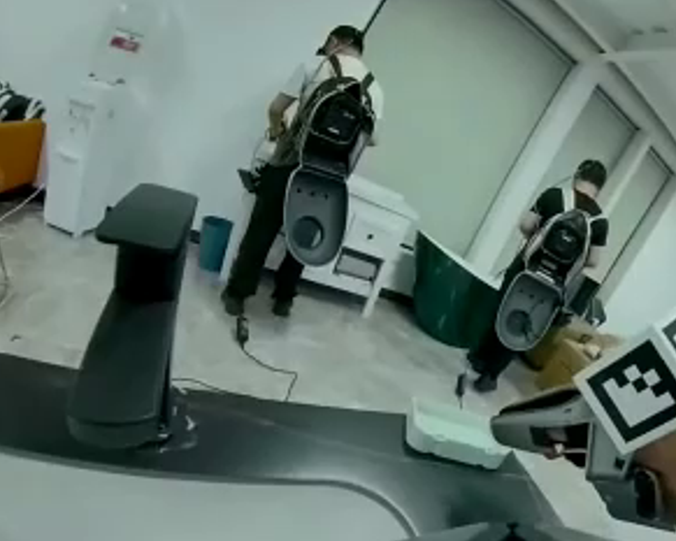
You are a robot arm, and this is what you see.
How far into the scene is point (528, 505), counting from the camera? 0.28 meters
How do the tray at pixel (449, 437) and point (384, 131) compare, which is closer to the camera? the tray at pixel (449, 437)
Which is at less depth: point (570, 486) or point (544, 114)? point (570, 486)
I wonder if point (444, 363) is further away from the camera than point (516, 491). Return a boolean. true
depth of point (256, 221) 1.89 meters
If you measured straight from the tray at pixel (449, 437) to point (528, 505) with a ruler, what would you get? 0.12 meters
